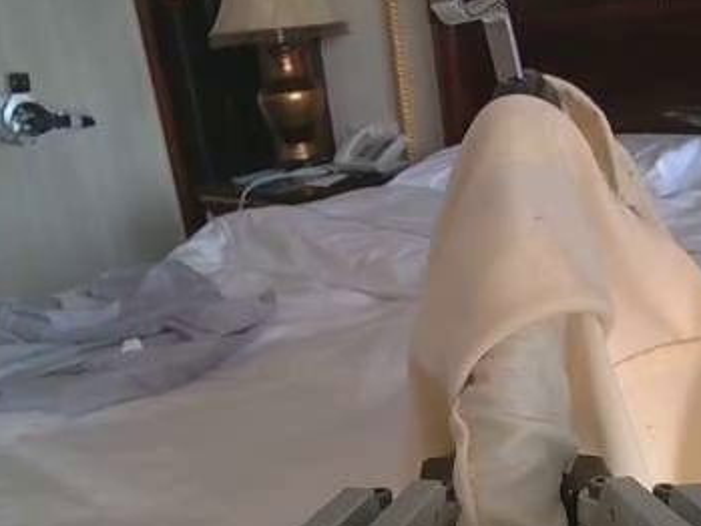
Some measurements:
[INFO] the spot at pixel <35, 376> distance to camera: 1036 mm
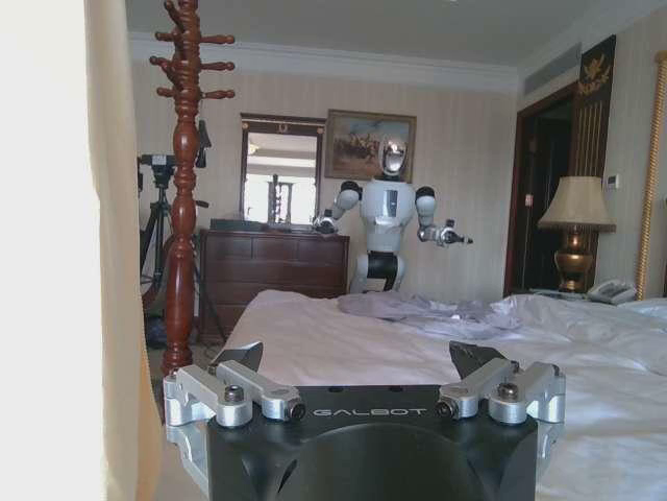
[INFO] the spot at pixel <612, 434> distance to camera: 648 mm
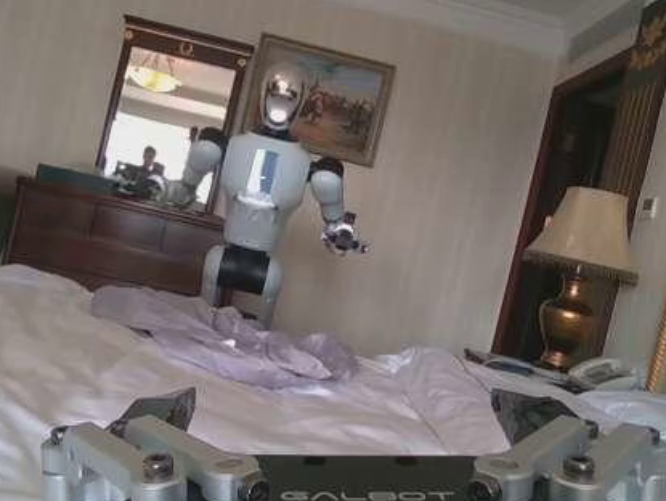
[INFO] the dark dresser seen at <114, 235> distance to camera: 3122 mm
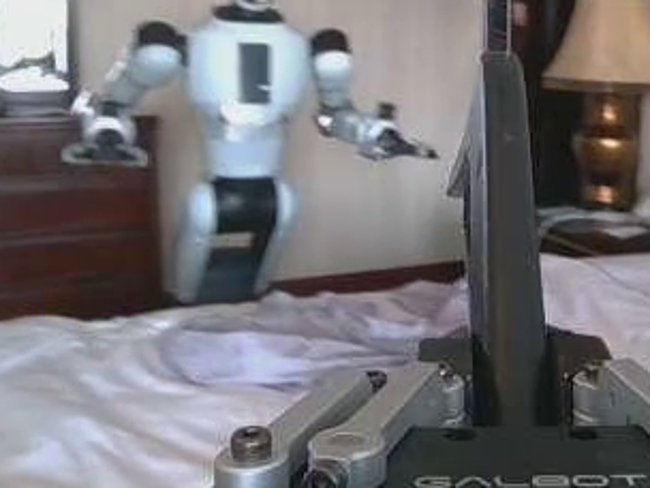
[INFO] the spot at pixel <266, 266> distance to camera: 2412 mm
